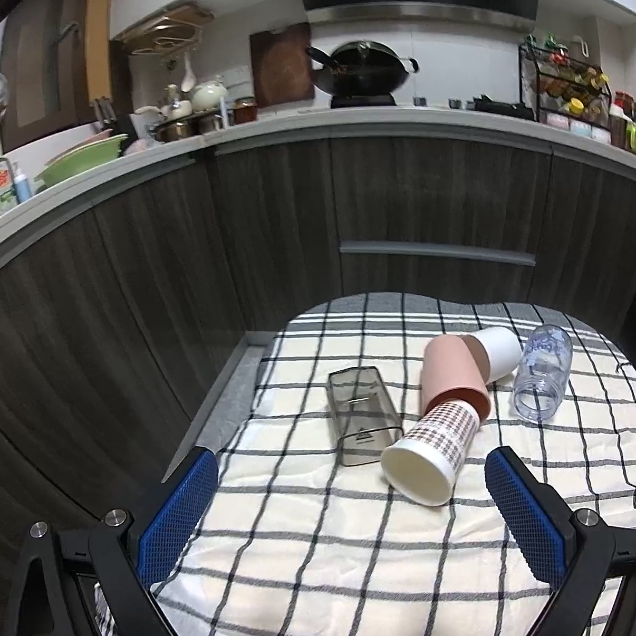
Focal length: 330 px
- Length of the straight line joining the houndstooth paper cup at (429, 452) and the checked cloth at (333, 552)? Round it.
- About 0.12 m
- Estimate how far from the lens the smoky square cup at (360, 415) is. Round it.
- About 0.32 m
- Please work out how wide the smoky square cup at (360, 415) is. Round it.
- About 0.07 m
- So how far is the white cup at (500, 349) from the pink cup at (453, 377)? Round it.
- About 0.09 m
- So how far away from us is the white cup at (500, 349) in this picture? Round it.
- About 0.36 m
